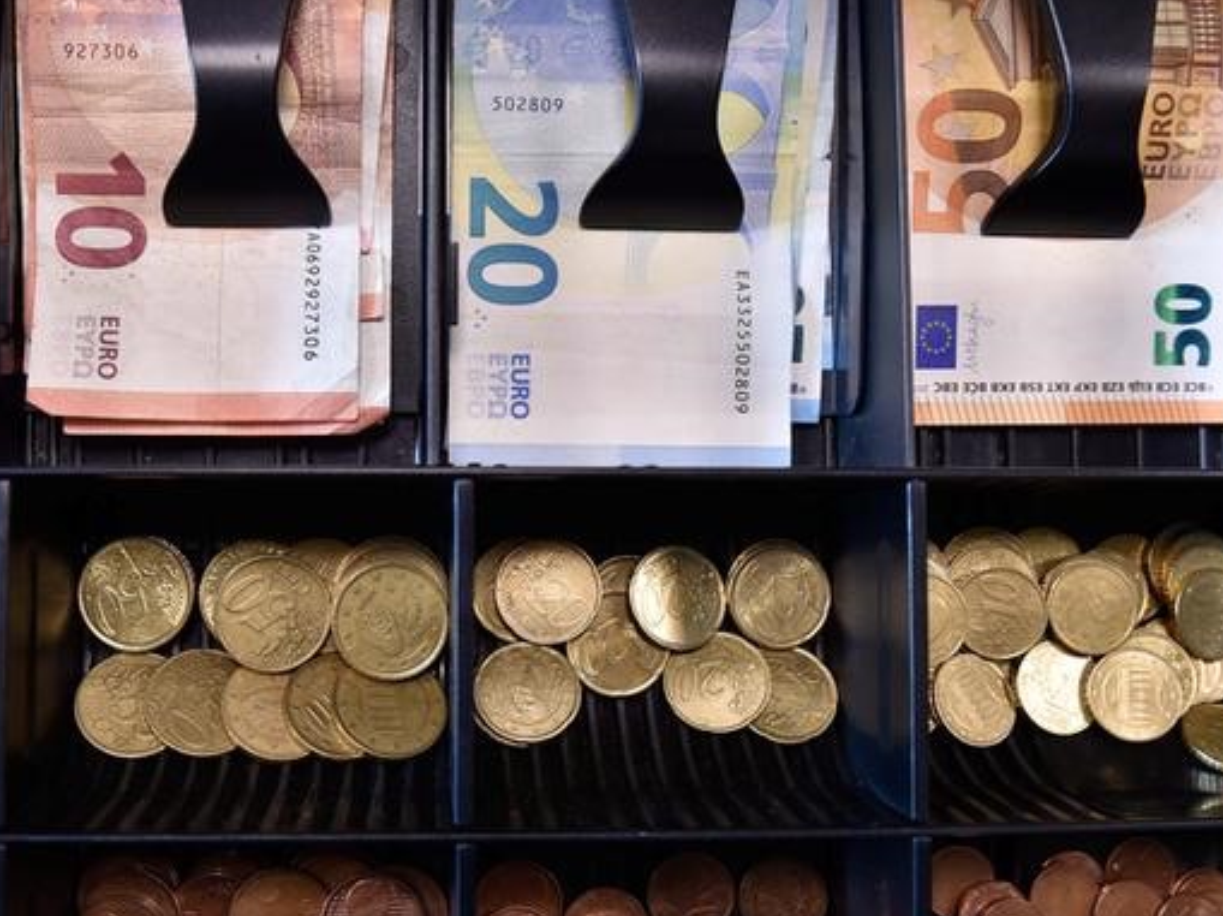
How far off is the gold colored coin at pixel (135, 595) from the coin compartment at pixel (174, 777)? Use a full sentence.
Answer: A string stretched from the coin compartment at pixel (174, 777) to the gold colored coin at pixel (135, 595) would measure 3.8 cm.
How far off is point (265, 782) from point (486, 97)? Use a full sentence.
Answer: A string stretched from point (486, 97) to point (265, 782) would measure 14.8 cm.
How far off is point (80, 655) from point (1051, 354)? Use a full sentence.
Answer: A string stretched from point (1051, 354) to point (80, 655) would measure 21.2 cm.
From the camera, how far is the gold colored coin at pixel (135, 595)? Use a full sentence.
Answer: The camera is separated from the gold colored coin at pixel (135, 595) by 28.5 cm.
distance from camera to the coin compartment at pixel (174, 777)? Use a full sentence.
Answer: By my estimate, the coin compartment at pixel (174, 777) is 28.0 cm from the camera.
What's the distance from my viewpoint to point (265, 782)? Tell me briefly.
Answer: The depth of point (265, 782) is 28.0 cm.
